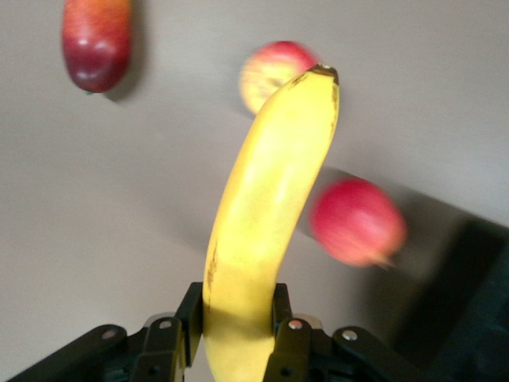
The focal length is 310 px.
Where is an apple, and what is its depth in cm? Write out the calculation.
Position in the image: (266, 67)
Opposite edges: (241, 95), (300, 45)
Size in pixels = √((300 − 241)² + (95 − 45)²) = 77 px
Physical size ≈ 6.4 cm
Depth = focal length × physical size / size in pixels = 310 × 6.4 / 77 = 25.8 cm
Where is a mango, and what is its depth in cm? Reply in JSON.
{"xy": [98, 40], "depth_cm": 29.6}
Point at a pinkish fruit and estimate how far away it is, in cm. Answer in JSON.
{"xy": [357, 222], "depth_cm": 25.6}
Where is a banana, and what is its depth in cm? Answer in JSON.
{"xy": [270, 207], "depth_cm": 12.9}
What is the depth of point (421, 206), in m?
0.311
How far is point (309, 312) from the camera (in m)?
0.356
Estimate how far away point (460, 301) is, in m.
0.255
